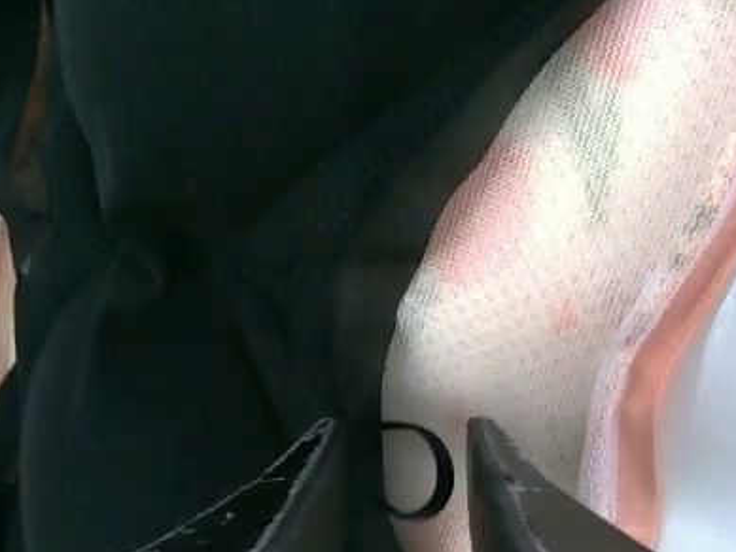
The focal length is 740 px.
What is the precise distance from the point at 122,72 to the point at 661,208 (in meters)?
0.099

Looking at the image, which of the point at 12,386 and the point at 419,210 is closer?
the point at 419,210

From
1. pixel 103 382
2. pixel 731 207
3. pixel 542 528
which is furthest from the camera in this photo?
pixel 103 382

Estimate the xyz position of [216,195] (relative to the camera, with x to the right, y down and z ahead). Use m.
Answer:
(-0.028, -0.015, 0.143)

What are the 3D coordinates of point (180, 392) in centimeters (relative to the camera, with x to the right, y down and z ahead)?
(-3.8, 2.4, 15.2)

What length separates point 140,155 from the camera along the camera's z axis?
0.143 meters

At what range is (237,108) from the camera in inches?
5.35

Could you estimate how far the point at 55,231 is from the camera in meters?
0.175

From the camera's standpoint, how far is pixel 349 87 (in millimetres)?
130

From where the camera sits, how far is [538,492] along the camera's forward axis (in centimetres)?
10.0

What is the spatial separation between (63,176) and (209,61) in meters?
0.058

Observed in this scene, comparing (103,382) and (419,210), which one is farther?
(103,382)

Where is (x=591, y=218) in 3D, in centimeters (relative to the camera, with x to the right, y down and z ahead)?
(4.0, -1.0, 13.1)

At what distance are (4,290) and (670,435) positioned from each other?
178 millimetres

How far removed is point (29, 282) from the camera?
0.590 feet

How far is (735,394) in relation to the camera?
0.120 metres

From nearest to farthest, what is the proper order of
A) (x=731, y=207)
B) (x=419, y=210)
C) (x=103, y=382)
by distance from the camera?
(x=731, y=207) < (x=419, y=210) < (x=103, y=382)

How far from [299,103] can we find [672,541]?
103 mm

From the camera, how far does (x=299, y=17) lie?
12.8cm

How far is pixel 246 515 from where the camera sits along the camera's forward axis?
93 mm

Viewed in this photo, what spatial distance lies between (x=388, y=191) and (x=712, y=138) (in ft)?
0.182

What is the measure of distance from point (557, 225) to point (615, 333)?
0.073 feet

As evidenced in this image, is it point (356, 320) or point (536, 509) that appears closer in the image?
point (536, 509)
